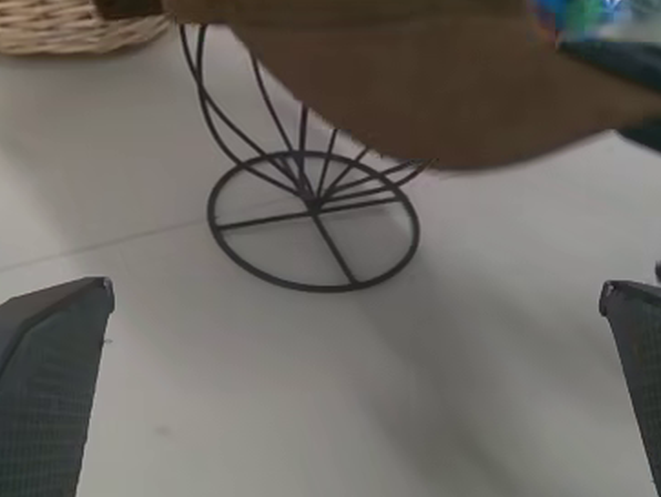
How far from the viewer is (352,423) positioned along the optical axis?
1.035 feet

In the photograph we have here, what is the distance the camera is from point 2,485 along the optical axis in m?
0.066

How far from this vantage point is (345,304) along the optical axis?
37.0 cm

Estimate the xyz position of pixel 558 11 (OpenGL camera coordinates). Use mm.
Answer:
(188, 197, -605)

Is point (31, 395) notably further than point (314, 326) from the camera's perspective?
No

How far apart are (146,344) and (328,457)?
10.0cm

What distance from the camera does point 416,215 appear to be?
0.430 meters

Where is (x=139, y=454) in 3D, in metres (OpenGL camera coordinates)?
(-0.078, -0.084, -0.289)

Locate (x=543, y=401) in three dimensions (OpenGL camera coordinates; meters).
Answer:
(0.099, -0.071, -0.339)

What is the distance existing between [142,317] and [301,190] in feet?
0.431

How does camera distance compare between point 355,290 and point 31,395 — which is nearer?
point 31,395

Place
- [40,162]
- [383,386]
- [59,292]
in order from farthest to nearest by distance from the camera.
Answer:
[40,162]
[383,386]
[59,292]

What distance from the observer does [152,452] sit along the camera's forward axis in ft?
0.953

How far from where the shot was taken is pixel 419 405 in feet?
1.078

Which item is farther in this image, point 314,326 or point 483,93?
point 314,326

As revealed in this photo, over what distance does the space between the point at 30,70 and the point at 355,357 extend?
321mm

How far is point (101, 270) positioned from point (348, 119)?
0.163m

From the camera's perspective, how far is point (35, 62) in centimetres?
50.0

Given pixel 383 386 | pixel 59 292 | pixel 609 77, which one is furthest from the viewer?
pixel 383 386

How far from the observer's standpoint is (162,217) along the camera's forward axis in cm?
40.2

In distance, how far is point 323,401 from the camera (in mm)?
323

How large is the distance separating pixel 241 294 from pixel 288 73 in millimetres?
122

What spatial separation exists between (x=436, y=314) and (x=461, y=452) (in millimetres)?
83
